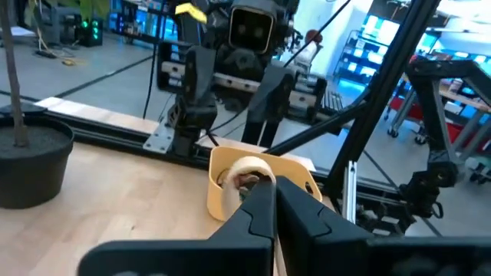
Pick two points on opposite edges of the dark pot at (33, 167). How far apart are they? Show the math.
True size ≈ 13.8 cm
Edge pixels: (37, 117), (37, 205)
Size in pixels = 205 - 117 = 88 px
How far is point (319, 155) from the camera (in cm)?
267.9
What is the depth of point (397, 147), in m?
3.832
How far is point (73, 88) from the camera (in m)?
2.670
